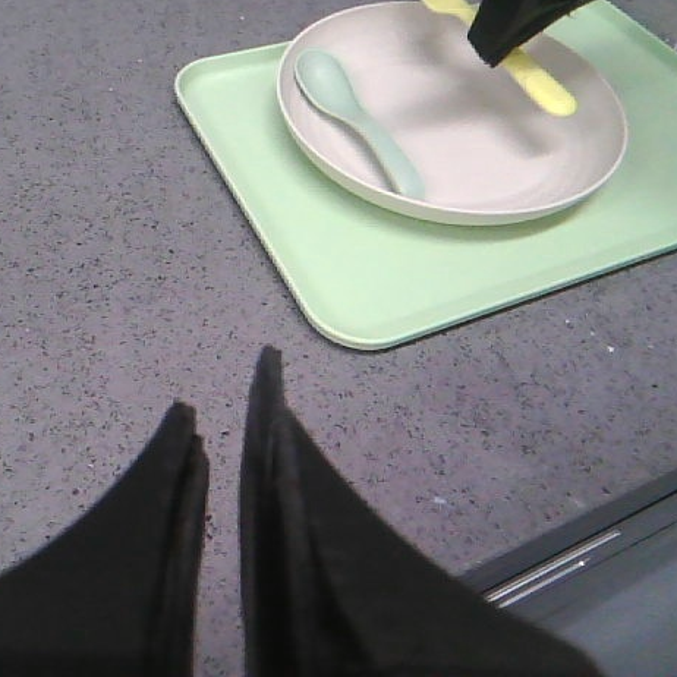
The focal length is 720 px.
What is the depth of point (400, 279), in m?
0.41
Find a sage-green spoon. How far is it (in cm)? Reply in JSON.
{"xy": [323, 82], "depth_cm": 49.3}
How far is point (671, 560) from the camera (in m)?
0.31
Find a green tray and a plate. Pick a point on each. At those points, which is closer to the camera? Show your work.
Green tray: at (378, 280), depth ≈ 40.4 cm
Plate: at (496, 160), depth ≈ 47.3 cm
Comparison: 40.4 < 47.3
Answer: green tray
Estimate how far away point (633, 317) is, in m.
0.40
